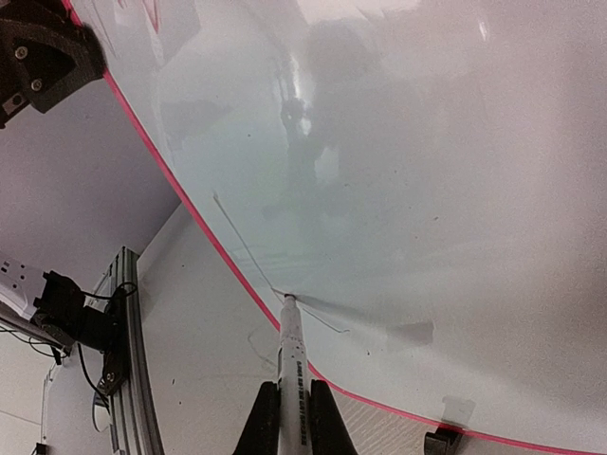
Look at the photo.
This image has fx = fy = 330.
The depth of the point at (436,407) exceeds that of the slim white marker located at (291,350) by 2.5 centimetres.
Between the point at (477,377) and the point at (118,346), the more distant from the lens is the point at (118,346).
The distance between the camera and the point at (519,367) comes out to 8.4 centimetres.
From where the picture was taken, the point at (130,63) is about 9.6 centimetres away.
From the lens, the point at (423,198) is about 7.1 centimetres away.
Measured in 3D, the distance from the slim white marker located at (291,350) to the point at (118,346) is 44.2 centimetres.
